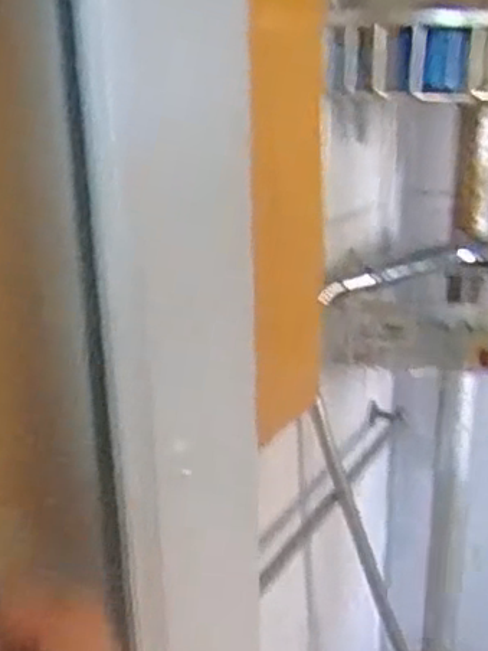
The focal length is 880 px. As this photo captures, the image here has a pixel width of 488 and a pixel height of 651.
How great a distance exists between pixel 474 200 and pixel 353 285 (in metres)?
0.205

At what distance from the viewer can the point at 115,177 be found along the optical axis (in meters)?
0.337

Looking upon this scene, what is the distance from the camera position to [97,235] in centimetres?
33.9

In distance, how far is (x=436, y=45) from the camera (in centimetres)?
68.2

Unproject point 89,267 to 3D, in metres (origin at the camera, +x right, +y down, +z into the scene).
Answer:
(-0.058, -0.021, 0.343)

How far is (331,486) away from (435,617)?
1.240 ft

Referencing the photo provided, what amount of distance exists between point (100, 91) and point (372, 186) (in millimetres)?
580

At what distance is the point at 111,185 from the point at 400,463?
0.786 meters

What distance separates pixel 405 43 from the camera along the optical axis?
678 millimetres

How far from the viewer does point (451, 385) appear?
944mm

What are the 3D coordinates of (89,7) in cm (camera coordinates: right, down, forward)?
(-5.2, -10.9, 32.0)

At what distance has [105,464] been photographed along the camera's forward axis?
0.361m

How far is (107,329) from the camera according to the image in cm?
34.6

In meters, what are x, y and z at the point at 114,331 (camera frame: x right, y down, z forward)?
(-0.050, 0.003, 0.347)

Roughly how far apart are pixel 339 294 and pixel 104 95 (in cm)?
44.3

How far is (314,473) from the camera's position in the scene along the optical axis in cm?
80.0

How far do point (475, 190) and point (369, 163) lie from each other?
117 mm

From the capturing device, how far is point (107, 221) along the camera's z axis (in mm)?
339
